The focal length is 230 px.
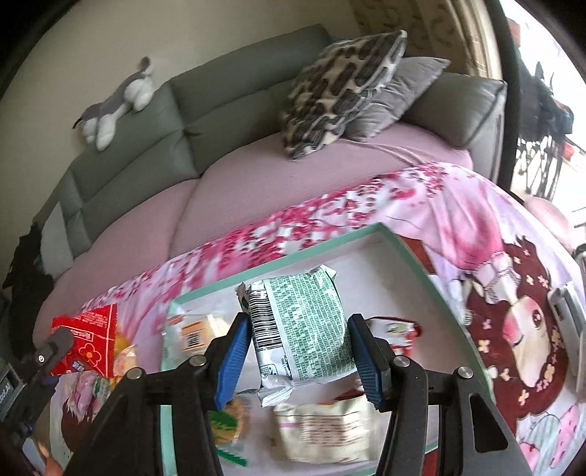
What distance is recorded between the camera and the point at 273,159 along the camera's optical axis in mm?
522

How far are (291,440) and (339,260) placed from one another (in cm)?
20.1

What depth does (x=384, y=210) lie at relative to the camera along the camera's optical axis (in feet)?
1.015

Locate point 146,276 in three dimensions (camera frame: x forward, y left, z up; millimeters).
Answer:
(387, 308, -37)

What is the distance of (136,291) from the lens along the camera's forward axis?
36.2cm

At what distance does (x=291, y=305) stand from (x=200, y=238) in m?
0.371

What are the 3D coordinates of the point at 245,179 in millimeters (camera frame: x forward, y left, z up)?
(512, 124, 192)

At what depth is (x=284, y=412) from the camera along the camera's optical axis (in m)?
0.143

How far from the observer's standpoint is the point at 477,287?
181 millimetres

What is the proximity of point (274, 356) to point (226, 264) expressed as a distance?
24.5 centimetres

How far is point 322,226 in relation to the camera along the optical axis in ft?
1.063

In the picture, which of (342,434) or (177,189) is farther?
(177,189)

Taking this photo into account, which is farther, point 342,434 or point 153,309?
point 153,309

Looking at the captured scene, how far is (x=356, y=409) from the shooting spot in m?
0.132

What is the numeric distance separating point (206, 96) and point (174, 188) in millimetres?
432

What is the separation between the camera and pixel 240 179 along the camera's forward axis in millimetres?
521

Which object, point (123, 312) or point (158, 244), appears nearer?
point (123, 312)

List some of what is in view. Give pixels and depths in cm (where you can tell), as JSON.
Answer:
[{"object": "red packet", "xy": [91, 340]}, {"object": "green-and-white packet", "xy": [303, 329], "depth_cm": 10.9}, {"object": "tray", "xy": [286, 262], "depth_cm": 26.6}]
